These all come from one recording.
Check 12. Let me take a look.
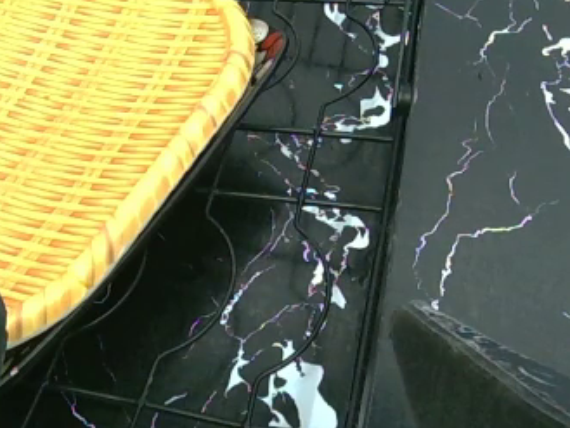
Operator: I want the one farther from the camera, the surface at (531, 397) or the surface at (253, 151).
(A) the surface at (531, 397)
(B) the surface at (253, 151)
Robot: B
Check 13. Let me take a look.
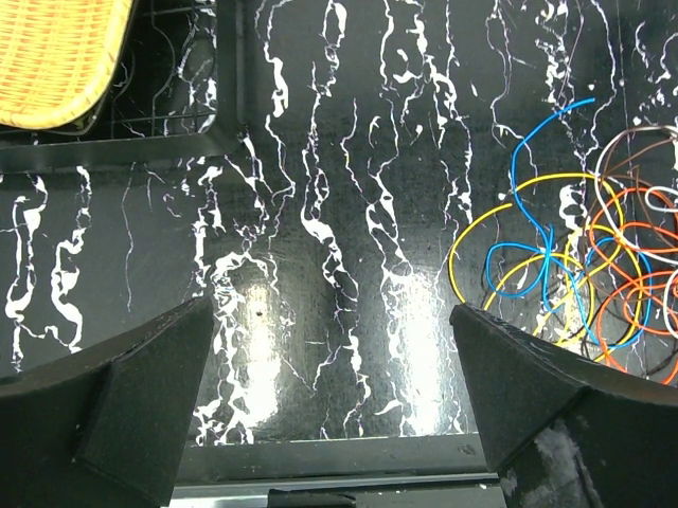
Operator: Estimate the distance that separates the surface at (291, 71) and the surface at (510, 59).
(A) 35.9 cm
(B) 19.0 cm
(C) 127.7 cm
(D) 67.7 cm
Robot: B
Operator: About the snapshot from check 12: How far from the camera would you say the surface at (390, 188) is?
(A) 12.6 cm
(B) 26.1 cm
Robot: B
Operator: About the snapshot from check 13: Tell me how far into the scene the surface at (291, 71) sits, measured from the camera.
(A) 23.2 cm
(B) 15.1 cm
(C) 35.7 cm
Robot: C
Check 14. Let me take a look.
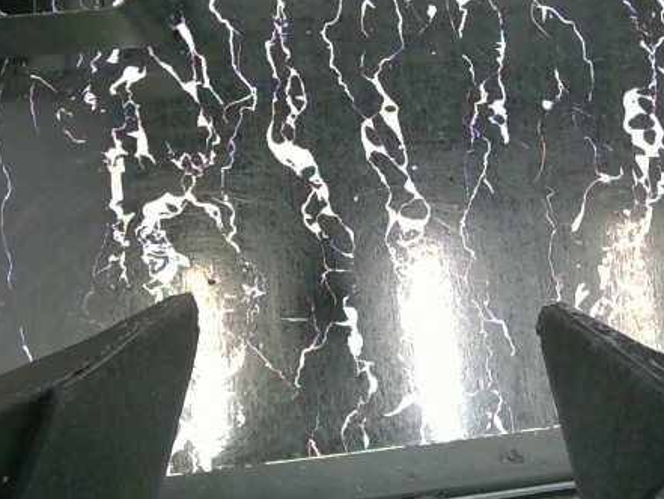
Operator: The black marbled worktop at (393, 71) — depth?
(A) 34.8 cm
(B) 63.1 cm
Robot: A
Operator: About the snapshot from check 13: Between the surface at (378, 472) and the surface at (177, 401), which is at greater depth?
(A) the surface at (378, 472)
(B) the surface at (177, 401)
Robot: A
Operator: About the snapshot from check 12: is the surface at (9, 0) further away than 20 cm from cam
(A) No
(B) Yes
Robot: B
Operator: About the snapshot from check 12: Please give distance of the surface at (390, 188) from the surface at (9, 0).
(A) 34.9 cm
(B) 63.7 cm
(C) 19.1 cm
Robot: C
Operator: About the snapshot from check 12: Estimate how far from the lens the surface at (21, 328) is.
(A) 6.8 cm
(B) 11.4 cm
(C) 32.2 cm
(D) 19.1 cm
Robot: D
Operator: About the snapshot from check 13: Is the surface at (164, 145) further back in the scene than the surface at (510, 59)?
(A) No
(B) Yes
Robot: A
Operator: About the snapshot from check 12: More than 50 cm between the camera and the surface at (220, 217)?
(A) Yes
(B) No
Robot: B
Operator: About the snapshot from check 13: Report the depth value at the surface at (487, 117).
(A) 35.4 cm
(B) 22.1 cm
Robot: A
